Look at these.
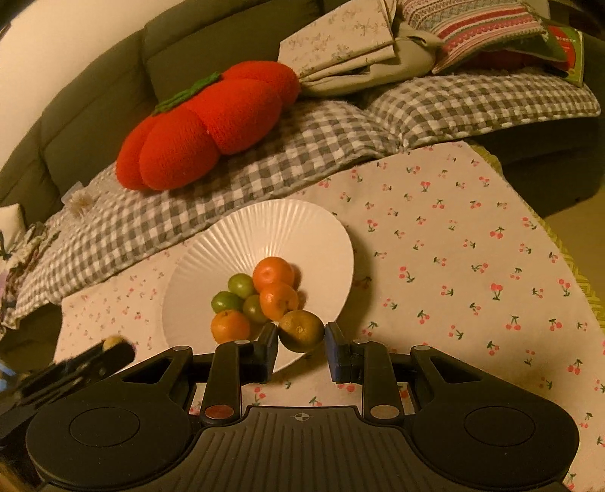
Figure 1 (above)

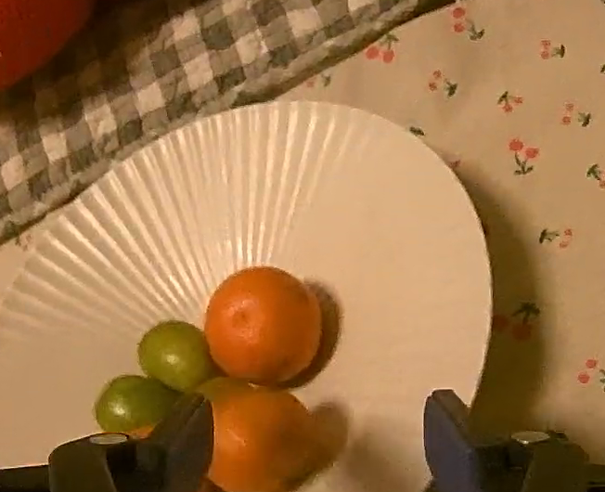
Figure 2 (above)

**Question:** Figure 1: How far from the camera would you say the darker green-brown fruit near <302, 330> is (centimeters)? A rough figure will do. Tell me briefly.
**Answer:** Estimated at 13 cm.

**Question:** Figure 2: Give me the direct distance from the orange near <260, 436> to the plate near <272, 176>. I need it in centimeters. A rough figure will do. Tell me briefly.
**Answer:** 12 cm or so.

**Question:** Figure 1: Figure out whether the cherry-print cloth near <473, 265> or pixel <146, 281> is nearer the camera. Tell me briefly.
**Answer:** Looks like the cherry-print cloth near <473, 265>.

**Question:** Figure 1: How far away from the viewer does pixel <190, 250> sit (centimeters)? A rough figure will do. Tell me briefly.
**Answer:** Estimated at 33 cm.

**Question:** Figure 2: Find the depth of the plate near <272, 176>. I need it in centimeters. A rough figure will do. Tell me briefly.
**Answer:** Looks like 28 cm.

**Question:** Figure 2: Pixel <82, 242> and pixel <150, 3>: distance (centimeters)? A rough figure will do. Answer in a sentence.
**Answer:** That's roughly 16 cm.

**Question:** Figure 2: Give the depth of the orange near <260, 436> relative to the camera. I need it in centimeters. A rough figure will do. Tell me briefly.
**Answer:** Approximately 20 cm.

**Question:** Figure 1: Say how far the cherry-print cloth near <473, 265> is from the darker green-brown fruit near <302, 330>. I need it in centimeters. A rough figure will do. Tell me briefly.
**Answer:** About 20 cm, straight-line.

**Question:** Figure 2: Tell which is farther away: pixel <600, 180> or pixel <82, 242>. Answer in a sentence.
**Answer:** Pixel <82, 242> is more distant.

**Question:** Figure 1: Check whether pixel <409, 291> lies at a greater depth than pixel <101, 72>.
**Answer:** no

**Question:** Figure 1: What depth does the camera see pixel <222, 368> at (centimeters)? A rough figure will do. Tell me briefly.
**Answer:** 8 cm or so.

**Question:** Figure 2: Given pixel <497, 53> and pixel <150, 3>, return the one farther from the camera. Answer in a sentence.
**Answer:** Pixel <150, 3> is farther.

